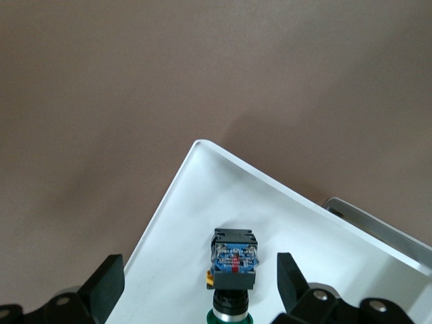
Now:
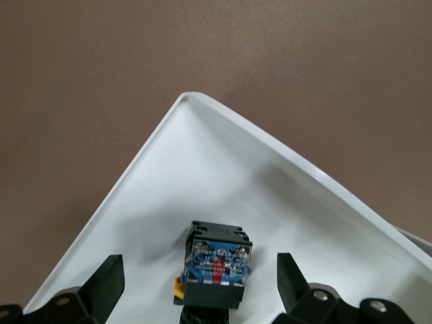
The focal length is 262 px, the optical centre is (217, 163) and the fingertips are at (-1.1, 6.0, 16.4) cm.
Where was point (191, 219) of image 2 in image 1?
[213, 226]
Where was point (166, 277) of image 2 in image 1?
[200, 271]
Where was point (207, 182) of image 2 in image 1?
[222, 200]
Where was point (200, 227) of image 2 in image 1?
[220, 233]
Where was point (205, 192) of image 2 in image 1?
[221, 207]
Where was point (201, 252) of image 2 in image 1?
[221, 251]
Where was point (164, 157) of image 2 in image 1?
[189, 187]
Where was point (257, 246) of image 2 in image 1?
[264, 241]
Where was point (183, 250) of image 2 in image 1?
[209, 251]
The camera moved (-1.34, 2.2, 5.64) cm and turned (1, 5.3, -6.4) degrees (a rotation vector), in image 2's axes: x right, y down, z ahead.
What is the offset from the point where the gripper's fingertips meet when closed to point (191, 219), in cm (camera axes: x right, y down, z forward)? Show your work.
Same point in image 1: (213, 226)
Lens distortion: small, but the point shifts too little to triangulate reliably
Estimated depth ≈ 16.3 cm
Right of the camera = (x − centre x) × depth / focal length = (191 − 217) × 16.3 / 262 = -1.6 cm
Down from the camera = (y − centre y) × depth / focal length = (219 − 163) × 16.3 / 262 = 3.5 cm
From the fingertips = (right, down, depth) − fingertips = (-1.6, 3.5, 16.3) − (-1.1, 6.0, 16.4) = (-0.5, -2.5, -0.1) cm
Is that point where the fingertips would close? no
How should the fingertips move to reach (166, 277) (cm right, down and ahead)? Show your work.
Same point in image 1: (200, 271)
Lens distortion: small
Without the rotation = (200, 271) rotated by (-1, -5.3, 6.4) degrees = (163, 274)
Shift in x = 163 − 166 = -3 px, too small to triangulate
Estimated depth ≈ 16.7 cm
Right of the camera = (x − centre x) × depth / focal length = (166 − 217) × 16.7 / 262 = -3.3 cm
Down from the camera = (y − centre y) × depth / focal length = (277 − 163) × 16.7 / 262 = 7.3 cm
From the fingertips = (right, down, depth) − fingertips = (-3.3, 7.3, 16.7) − (-1.1, 6.0, 16.4) = (-2.2, 1.3, 0.3) cm
Is that point where the fingertips would close? maybe
